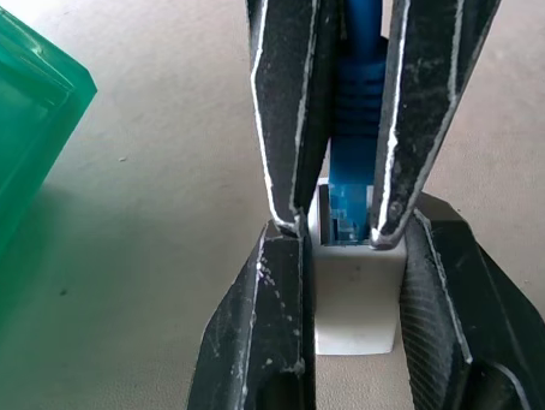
Query: Can you tell how far the white coupler located at (354,303) is from the camera, in cm?
Result: Approximately 9.1 centimeters.
Query: Estimate how far from the lens the point at (517,319) is. Give it in cm.
Result: Approximately 6.0 centimeters.
Query: Estimate the distance between the camera and the point at (376,135). Give it in cm.
Result: Approximately 7.2 centimeters.
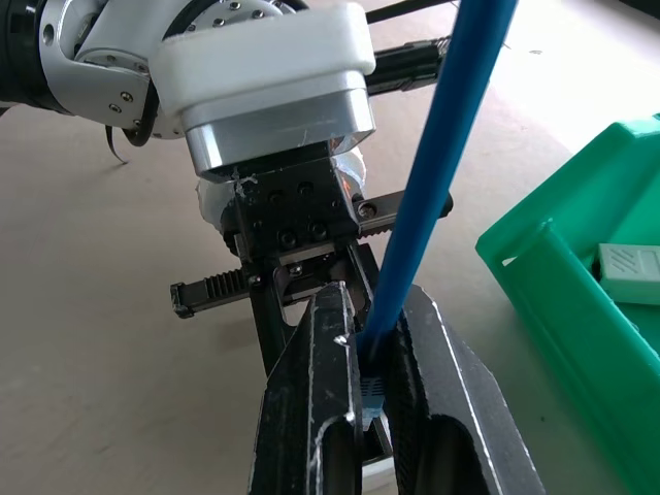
Query: Can you tell how far the point at (251,75) is from the camera, in cm?
Result: Approximately 8.7 centimeters.
Query: Estimate how far from the lens the point at (100,179) is. Give it in cm.
Result: Approximately 26.6 centimeters.
Query: Estimate the distance between the camera and the point at (321,328). Give it in cm.
Result: Approximately 7.1 centimeters.
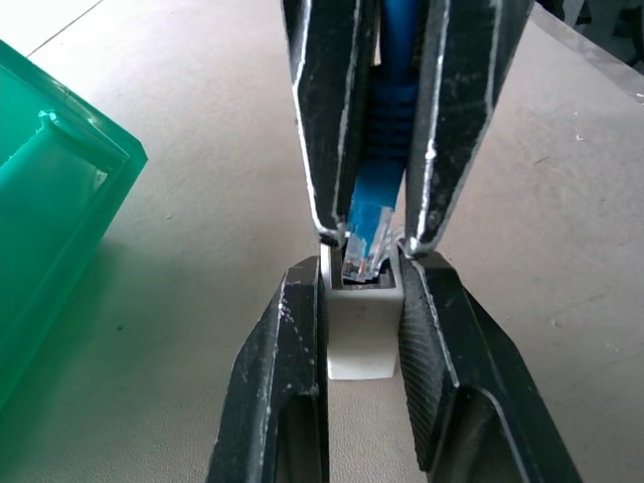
Query: Can you tell how far the white coupler located at (360,342) is from the camera, in cm?
Result: Approximately 9.4 centimeters.
Query: Estimate how far from the lens the point at (593,124) is. Give it in cm.
Result: Approximately 19.4 centimeters.
Query: Estimate the distance between the camera and the point at (169,445). Give it in cm.
Result: Approximately 9.7 centimeters.
